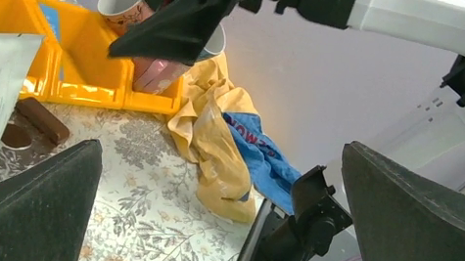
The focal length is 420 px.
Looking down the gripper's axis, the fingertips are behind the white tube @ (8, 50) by 14.1 cm.
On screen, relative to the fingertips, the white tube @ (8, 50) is higher.
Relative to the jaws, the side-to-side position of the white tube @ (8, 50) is 16.0 cm left.
